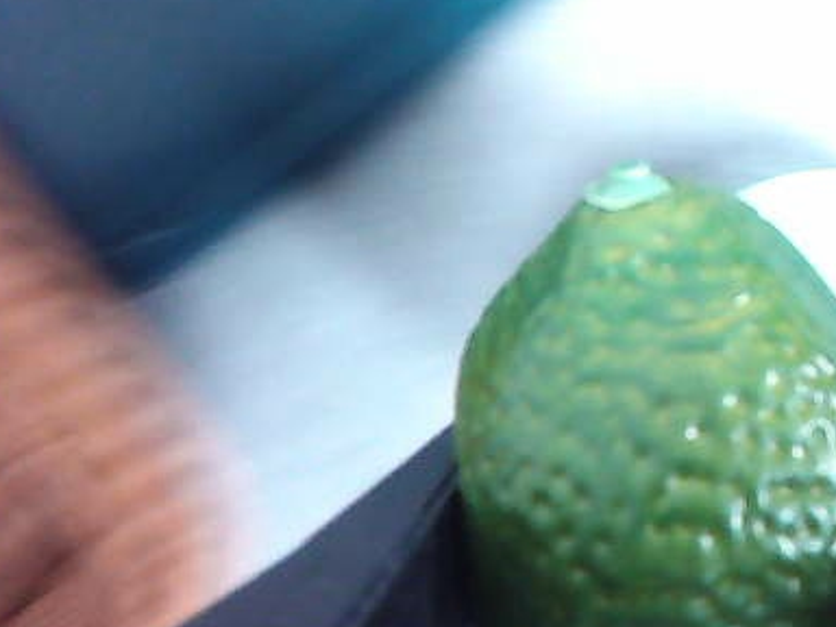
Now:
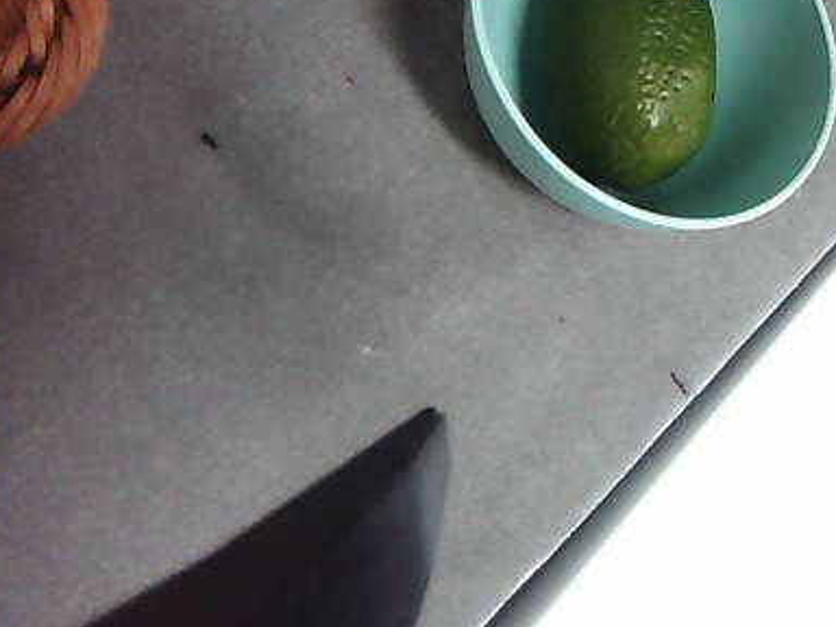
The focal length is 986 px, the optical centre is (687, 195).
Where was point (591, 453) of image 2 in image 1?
out of view
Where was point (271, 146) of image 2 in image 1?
hidden
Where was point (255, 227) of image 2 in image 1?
hidden
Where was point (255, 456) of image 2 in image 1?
out of view
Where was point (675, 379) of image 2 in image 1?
out of view
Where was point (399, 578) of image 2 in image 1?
on the gripper
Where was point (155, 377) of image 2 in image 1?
out of view
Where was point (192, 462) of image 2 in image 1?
out of view
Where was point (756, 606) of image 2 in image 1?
out of view
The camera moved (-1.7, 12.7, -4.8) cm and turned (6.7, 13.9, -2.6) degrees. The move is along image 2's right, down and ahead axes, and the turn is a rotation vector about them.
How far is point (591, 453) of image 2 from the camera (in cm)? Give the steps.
Same point in image 1: out of view, so can't triangulate
Estimated depth: about 30.2 cm
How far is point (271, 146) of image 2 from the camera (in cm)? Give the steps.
Same point in image 1: hidden, so can't triangulate
Estimated depth: about 27.9 cm
